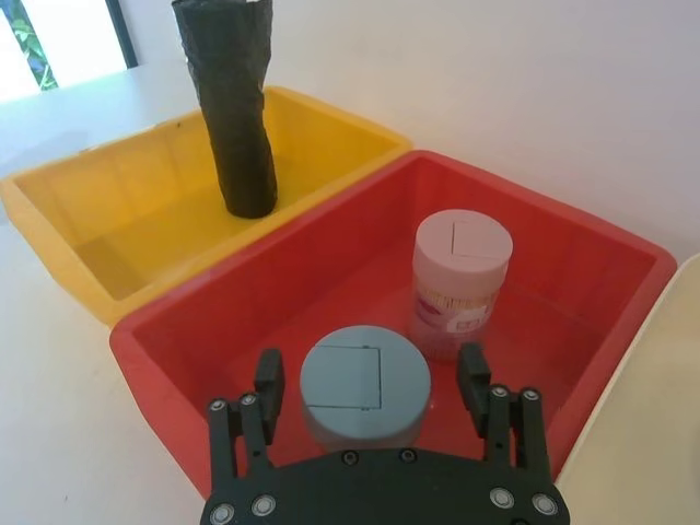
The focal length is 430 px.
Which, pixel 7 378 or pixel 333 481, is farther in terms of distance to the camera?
pixel 7 378

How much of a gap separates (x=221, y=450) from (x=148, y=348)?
96mm

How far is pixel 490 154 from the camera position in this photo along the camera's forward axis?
351 millimetres

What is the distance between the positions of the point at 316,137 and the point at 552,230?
0.221 meters

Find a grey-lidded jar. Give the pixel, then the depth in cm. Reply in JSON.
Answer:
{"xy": [363, 383], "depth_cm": 16.3}

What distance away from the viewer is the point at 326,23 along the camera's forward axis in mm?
412

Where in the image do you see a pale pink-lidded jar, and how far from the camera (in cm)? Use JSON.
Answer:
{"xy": [459, 279], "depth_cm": 20.9}

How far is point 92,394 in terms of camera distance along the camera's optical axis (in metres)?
0.253

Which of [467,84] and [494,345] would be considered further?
[467,84]

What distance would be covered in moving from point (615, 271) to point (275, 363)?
0.207 meters

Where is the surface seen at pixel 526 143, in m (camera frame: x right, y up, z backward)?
(0.134, 0.091, -0.328)

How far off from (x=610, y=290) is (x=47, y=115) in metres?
0.640

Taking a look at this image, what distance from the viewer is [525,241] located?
0.283 m

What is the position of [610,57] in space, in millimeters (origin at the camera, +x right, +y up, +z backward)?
(164, 130, -269)

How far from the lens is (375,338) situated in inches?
6.94

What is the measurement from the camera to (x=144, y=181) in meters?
0.360

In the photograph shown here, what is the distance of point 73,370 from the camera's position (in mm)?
265

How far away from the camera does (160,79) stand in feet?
1.982

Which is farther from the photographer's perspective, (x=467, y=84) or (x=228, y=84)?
(x=467, y=84)
